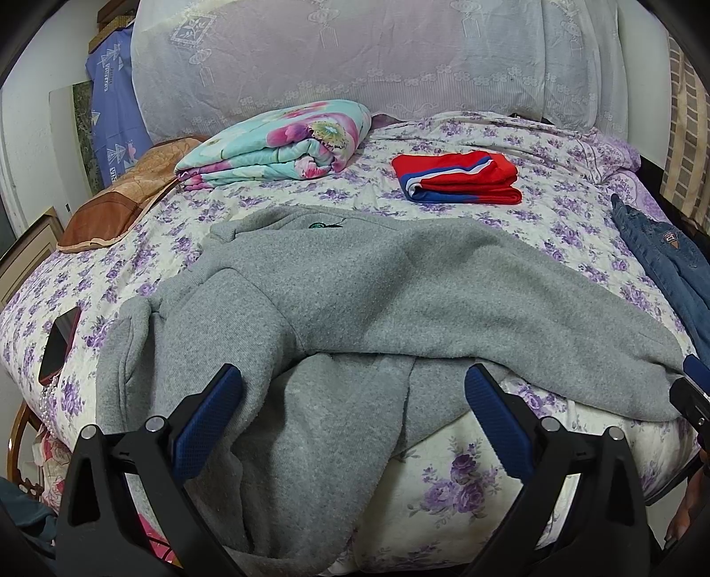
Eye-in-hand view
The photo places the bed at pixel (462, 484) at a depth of 13.5 centimetres.
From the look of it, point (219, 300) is 15.9 centimetres from the camera.
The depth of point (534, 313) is 19.4 centimetres.
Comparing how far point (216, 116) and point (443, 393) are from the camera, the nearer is point (443, 393).
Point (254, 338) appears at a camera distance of 14.4 centimetres.
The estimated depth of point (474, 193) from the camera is 42.1 centimetres.
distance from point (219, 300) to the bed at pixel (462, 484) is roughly 19.7 centimetres
